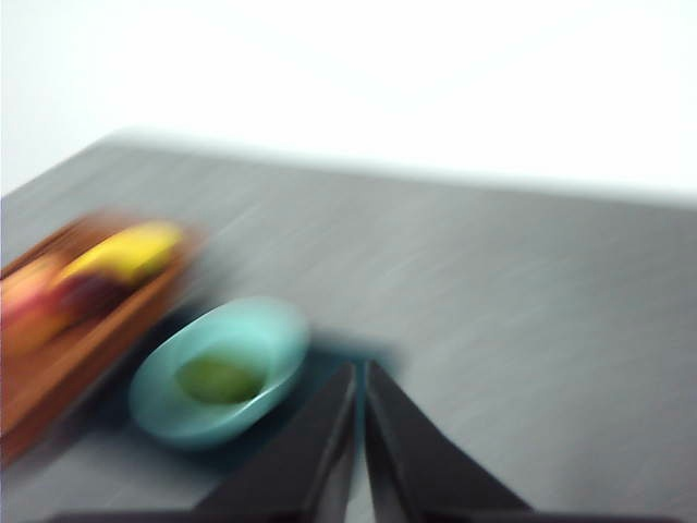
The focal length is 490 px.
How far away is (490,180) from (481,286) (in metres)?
0.241

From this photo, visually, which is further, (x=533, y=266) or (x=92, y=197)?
(x=92, y=197)

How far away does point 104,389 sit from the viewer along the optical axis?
48.1 cm

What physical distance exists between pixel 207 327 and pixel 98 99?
67.7 centimetres

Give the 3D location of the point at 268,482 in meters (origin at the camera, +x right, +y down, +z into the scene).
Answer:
(-0.013, 0.033, 0.072)

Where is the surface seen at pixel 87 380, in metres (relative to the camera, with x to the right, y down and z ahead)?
(-0.263, 0.118, 0.481)

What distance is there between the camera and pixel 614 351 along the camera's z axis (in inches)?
18.75

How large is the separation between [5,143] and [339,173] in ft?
2.166

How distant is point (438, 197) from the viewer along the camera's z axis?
0.721m

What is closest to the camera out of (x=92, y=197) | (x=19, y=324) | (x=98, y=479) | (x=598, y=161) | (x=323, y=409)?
(x=323, y=409)

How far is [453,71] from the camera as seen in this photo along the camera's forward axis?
671 mm

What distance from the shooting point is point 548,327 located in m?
0.508

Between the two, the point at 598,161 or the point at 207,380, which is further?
the point at 598,161

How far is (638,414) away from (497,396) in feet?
0.381

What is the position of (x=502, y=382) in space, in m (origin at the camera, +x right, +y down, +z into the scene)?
(0.135, 0.114, 0.456)

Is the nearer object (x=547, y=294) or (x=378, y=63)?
(x=547, y=294)

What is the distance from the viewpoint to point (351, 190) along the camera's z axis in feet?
2.479

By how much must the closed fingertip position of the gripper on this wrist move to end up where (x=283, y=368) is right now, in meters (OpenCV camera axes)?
(-0.065, 0.066, 0.307)

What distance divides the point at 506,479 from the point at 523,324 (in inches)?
6.91

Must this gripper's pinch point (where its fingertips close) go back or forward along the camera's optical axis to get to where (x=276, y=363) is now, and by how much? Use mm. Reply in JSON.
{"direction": "forward", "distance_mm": 326}

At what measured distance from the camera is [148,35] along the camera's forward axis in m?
0.808

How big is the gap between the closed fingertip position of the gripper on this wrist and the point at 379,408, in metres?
0.027

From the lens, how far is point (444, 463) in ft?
0.252

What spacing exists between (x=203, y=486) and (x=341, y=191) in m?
0.471

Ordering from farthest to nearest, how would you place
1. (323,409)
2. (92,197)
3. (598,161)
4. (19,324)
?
(92,197), (598,161), (19,324), (323,409)

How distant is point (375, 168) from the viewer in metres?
0.799

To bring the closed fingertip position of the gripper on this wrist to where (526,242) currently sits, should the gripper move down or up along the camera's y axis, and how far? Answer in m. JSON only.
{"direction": "up", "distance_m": 0.052}
